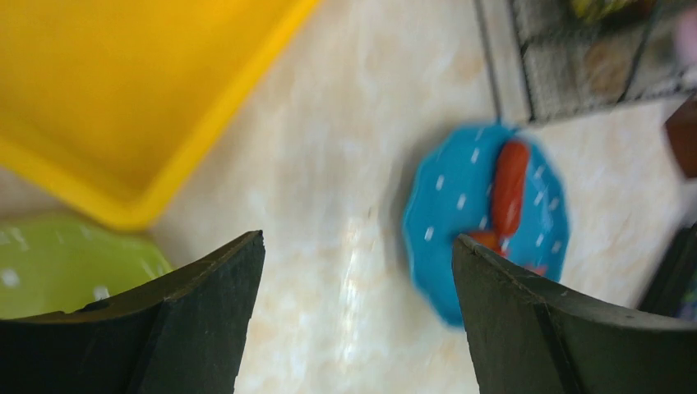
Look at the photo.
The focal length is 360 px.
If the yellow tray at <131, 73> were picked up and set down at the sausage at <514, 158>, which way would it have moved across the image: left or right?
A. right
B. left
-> A.
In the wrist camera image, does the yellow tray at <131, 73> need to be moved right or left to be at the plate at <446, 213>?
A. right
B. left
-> A.
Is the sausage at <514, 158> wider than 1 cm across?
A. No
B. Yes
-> B.
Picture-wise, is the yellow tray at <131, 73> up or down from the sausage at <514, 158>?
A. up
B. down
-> A.
